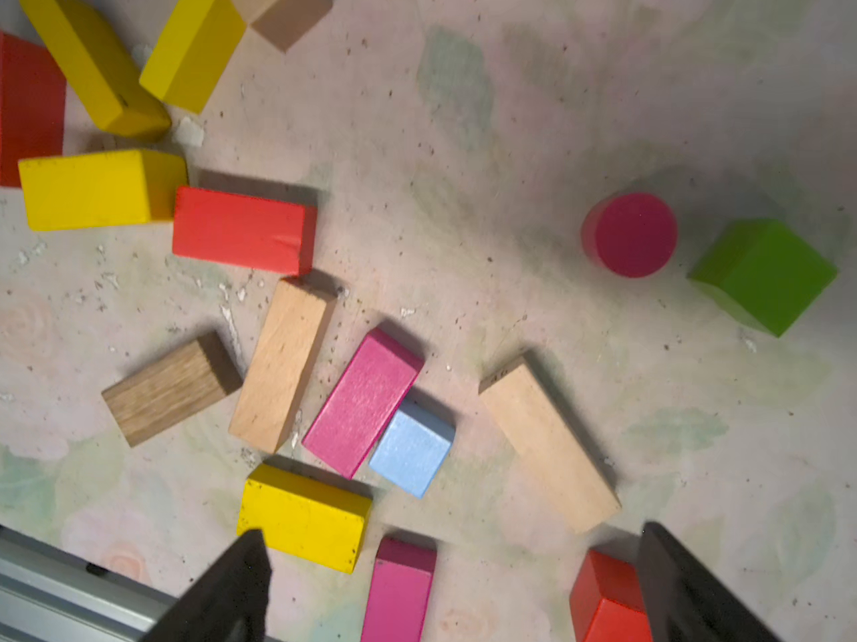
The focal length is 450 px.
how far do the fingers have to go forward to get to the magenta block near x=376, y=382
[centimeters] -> Approx. 9.8 cm.
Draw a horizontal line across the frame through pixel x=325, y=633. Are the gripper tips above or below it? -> Above.
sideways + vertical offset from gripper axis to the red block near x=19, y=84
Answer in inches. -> 7.2 in to the left, 2.9 in up.
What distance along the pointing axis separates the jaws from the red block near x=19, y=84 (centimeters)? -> Approx. 14.5 cm.
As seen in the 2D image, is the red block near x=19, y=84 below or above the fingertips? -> Above.
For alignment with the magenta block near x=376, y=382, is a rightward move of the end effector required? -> No.
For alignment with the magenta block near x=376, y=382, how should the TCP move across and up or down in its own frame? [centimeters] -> 3.1 cm to the left, 3.7 cm down.
